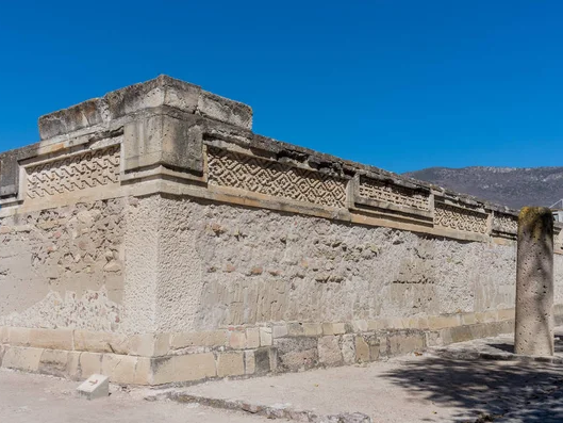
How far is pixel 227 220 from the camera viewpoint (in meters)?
5.88

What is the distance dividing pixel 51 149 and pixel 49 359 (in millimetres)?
2124

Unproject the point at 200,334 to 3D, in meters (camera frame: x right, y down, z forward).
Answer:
(-0.72, 1.10, 5.47)

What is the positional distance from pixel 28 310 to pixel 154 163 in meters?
2.40

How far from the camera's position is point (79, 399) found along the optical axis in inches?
189

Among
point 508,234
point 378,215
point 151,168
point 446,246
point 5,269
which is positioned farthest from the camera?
point 508,234

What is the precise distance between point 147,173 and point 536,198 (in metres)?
78.9

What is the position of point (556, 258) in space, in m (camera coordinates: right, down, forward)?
(6.20, 1.06, 13.74)

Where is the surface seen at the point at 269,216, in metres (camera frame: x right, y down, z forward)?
(-0.12, 0.06, 6.37)

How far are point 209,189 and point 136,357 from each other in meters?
1.64

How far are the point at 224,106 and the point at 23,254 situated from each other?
2714 millimetres

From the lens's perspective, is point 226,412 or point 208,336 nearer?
point 226,412

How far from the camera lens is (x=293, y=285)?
259 inches

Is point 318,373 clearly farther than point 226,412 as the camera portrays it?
Yes

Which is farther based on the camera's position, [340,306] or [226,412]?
[340,306]

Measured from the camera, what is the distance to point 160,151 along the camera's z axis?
525cm

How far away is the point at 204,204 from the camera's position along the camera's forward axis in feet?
18.6

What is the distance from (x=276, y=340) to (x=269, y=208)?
1.35 meters

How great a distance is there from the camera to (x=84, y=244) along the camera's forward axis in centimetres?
588

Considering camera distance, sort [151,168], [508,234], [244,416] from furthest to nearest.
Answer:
[508,234], [151,168], [244,416]

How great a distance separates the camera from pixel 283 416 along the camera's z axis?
13.7ft

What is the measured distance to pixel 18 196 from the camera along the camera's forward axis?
22.0 ft

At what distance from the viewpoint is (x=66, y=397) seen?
484 centimetres
